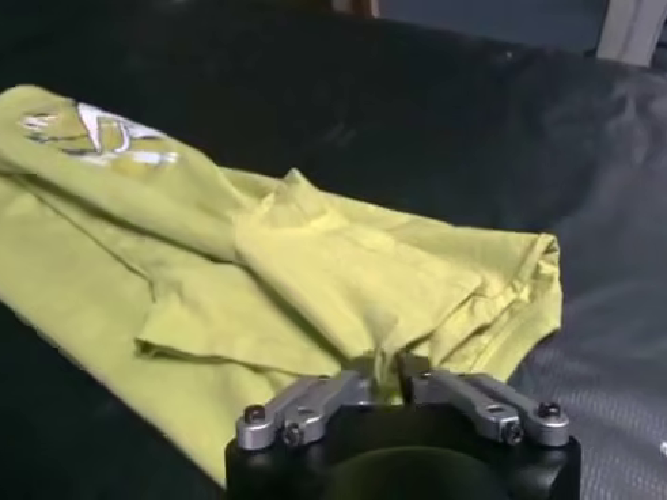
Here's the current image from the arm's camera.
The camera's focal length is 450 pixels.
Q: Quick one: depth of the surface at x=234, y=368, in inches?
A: approx. 10.4 in
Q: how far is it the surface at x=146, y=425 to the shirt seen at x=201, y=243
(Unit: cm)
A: approx. 11.7 cm
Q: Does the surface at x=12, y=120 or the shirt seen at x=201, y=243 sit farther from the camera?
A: the surface at x=12, y=120
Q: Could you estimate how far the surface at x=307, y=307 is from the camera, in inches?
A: approx. 10.4 in
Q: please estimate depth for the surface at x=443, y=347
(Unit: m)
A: approx. 0.247 m
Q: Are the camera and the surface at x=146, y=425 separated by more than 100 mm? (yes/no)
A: yes
